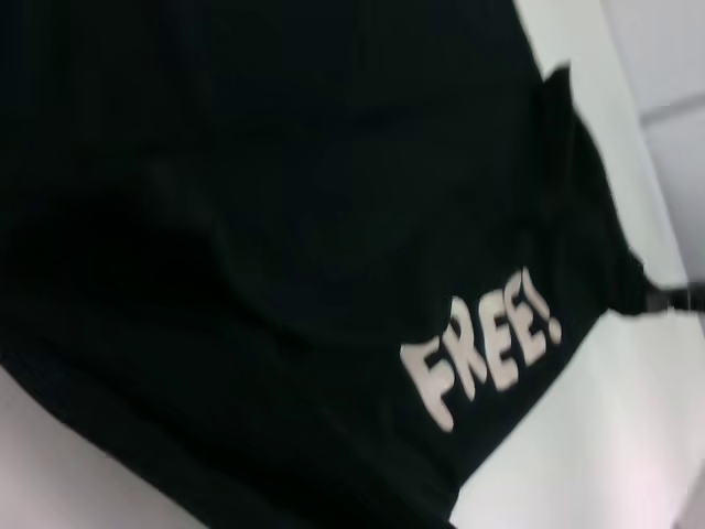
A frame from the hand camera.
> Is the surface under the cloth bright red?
No, the surface is white.
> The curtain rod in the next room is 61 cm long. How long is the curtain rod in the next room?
61 cm.
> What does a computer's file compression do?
It reduces the amount of storage space that files take up.
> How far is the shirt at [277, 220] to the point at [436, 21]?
~231 mm
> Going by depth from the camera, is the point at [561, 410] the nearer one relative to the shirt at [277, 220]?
no
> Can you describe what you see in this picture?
A piece of black fabric with pale printed lettering lies spread across a white surface, and the view is a little blurry.
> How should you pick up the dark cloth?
Pinch a fold gently and lift slowly.
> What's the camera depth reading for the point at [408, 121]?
~380 mm
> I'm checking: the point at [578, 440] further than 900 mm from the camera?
no
